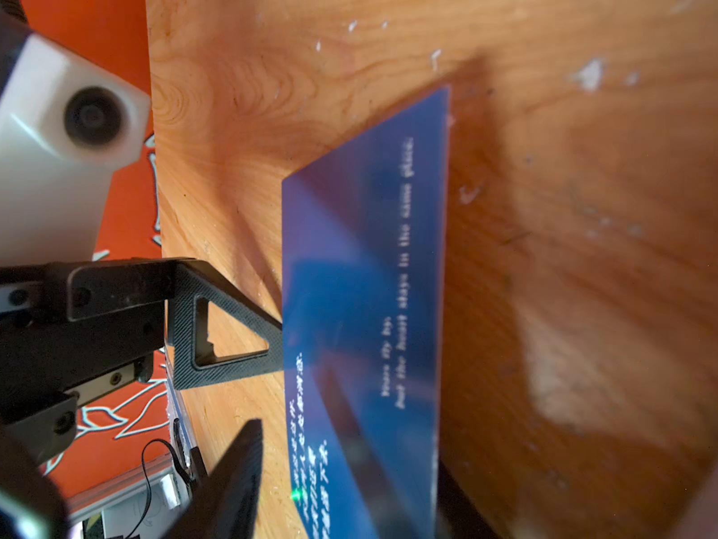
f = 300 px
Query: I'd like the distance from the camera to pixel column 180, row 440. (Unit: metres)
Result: 0.462 m
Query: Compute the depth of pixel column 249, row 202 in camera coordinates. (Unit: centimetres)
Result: 17.1 cm
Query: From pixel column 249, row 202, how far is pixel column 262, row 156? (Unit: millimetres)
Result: 30 mm
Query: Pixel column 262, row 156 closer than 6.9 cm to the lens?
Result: no
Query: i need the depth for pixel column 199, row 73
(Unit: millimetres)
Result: 215 mm
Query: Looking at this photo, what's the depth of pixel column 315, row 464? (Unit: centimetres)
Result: 10.4 cm
